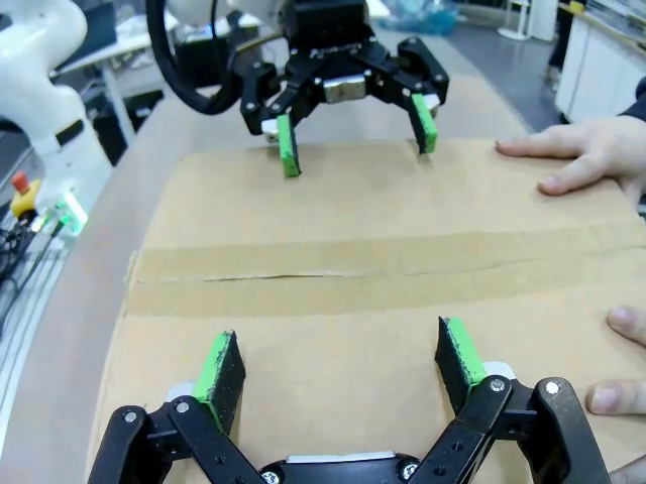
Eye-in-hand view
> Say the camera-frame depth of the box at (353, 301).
The box at (353, 301) sits 0.174 m from the camera.
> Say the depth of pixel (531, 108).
Pixel (531, 108) sits 2.151 m from the camera.
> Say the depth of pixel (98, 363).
Pixel (98, 363) sits 0.263 m from the camera.
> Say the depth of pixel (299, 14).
Pixel (299, 14) sits 0.223 m from the camera.
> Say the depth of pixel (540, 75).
Pixel (540, 75) sits 2.583 m from the camera.
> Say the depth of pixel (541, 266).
Pixel (541, 266) sits 0.181 m from the camera.
